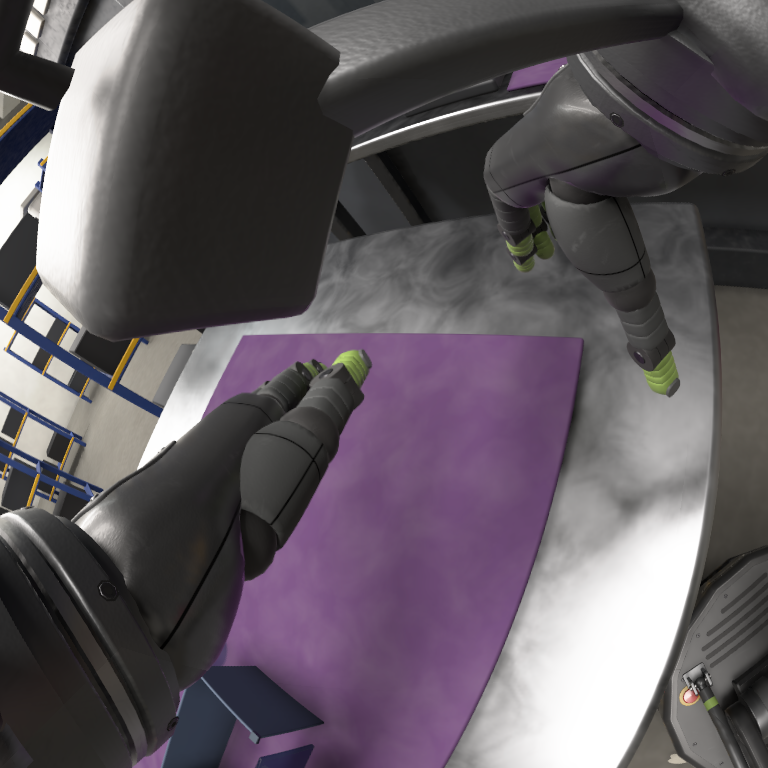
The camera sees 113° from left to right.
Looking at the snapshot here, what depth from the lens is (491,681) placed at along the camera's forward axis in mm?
213

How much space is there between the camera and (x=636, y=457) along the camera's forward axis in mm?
239

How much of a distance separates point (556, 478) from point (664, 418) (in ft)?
0.317

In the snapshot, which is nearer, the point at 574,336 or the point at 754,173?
the point at 574,336

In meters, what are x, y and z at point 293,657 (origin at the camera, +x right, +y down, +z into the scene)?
(-0.083, 0.252, 0.290)

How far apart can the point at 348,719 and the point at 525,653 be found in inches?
6.17

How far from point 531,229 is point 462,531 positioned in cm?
21.6

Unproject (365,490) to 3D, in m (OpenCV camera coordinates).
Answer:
(-0.017, 0.096, 0.343)

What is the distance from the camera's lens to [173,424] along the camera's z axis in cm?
63.7

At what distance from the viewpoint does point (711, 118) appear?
39 mm

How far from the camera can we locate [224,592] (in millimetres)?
69

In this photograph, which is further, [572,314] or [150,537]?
[572,314]

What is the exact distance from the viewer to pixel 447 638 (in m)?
0.240

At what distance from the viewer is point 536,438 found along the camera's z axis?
282 millimetres

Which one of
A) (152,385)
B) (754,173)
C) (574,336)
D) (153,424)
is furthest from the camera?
(152,385)

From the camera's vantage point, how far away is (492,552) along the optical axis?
0.257m

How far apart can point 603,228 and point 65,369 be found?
696.7 centimetres

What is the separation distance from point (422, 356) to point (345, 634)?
0.269 metres

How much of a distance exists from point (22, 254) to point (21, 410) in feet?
10.882

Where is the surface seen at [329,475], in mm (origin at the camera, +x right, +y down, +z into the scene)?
(-54, 90, 374)

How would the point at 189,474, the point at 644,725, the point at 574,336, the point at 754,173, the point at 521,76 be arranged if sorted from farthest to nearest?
the point at 754,173
the point at 521,76
the point at 574,336
the point at 644,725
the point at 189,474

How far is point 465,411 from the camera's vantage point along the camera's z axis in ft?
1.077

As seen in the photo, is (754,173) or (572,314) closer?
(572,314)
